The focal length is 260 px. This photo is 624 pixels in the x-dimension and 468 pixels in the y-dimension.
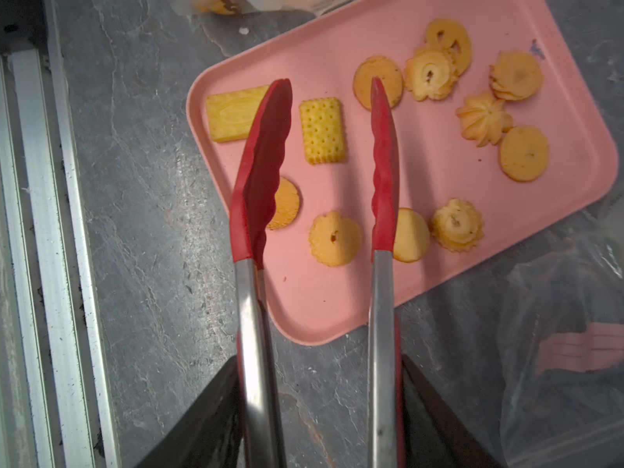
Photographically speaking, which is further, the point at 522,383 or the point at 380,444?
the point at 522,383

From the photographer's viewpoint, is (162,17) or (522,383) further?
(162,17)

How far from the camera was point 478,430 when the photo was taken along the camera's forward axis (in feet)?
0.698

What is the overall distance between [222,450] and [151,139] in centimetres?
22.0

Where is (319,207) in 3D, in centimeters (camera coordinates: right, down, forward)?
(0.7, -2.0, 21.4)

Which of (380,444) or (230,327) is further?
(230,327)

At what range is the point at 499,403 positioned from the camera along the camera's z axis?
0.214 metres

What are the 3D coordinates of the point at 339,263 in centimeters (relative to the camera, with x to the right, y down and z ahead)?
(2.2, 2.1, 20.4)

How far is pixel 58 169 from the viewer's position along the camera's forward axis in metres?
0.223

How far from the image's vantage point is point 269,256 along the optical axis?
0.698 ft

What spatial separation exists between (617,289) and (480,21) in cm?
22.3

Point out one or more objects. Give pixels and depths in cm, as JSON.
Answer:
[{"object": "metal rail", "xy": [28, 243], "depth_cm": 21.9}, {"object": "pink tray", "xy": [316, 308], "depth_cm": 21.1}]

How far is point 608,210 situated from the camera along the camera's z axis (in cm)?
21.2

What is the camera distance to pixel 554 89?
0.709 ft

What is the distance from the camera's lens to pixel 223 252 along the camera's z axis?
21.5cm

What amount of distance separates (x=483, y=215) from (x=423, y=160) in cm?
6.6

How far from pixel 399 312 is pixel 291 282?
0.092 meters

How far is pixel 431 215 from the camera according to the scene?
0.212m
